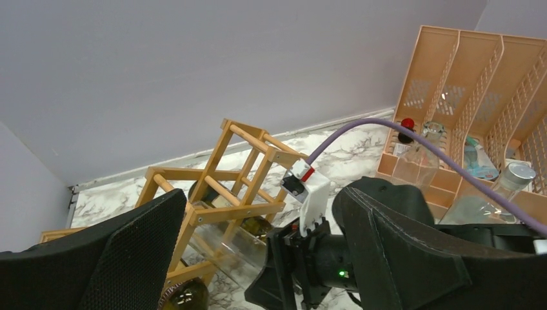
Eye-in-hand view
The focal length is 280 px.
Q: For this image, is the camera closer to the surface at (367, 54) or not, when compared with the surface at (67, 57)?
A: No
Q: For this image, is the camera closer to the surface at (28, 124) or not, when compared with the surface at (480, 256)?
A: No
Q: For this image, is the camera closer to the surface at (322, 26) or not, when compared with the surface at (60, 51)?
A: No
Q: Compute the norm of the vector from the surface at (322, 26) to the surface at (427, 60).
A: It's about 27.7 centimetres.
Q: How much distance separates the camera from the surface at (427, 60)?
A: 68.3 centimetres from the camera.
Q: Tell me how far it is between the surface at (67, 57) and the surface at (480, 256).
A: I get 69.1 centimetres.
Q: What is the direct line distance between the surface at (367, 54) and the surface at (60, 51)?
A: Roughly 68.8 centimetres.
